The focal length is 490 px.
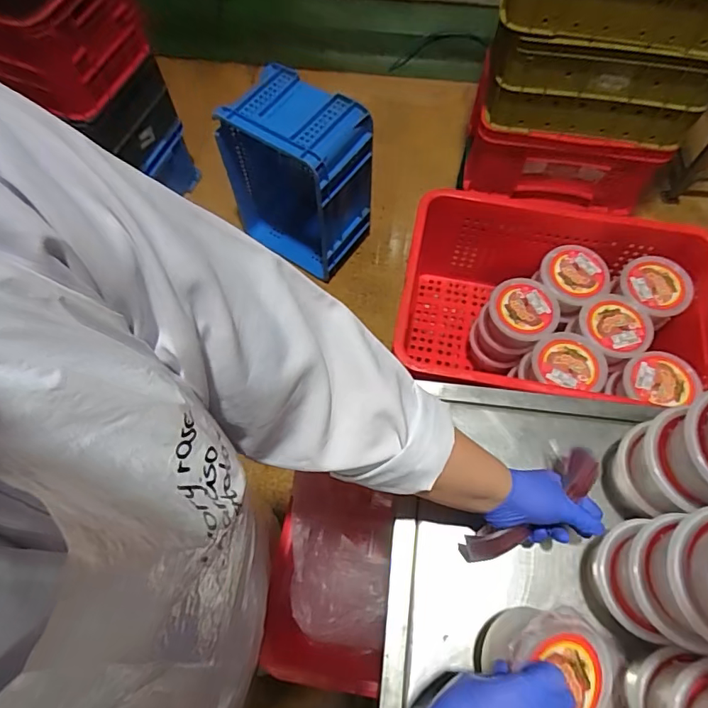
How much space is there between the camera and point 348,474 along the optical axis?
44.9 cm

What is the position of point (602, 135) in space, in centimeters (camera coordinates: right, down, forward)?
(64.3, -56.3, 126.2)

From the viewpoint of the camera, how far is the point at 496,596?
1.844 feet

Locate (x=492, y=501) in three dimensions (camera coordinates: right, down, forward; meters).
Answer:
(0.138, 0.146, 0.484)

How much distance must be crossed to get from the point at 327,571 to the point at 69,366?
0.617 meters

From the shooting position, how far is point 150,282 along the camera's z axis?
24.5cm

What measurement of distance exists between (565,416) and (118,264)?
0.595 m

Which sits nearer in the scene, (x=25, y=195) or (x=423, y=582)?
(x=25, y=195)

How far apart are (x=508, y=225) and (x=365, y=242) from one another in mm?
951

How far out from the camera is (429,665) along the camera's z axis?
0.538m

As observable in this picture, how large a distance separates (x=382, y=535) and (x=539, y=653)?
0.429 meters

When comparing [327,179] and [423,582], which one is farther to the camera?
[327,179]

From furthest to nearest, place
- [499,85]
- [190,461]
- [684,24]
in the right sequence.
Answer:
[499,85], [684,24], [190,461]

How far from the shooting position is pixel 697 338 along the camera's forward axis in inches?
34.49

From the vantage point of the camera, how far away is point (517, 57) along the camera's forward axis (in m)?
1.123

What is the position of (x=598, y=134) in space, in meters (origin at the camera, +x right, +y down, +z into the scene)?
(0.628, -0.563, 1.254)

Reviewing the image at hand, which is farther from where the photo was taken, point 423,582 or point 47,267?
point 423,582

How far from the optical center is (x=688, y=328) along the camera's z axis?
0.877 meters

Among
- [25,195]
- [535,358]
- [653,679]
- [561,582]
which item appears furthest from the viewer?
[535,358]

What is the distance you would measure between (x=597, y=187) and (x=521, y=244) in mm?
726

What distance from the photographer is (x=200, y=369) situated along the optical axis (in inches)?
11.08

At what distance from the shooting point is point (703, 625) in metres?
0.396

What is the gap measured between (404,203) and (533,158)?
497mm
